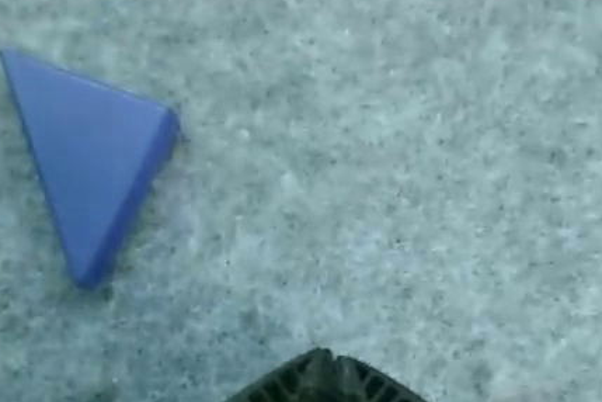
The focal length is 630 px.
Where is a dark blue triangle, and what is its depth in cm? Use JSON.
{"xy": [86, 158], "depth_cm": 14.8}
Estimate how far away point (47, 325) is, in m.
0.148
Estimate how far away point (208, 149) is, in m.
0.158
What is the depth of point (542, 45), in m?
0.161
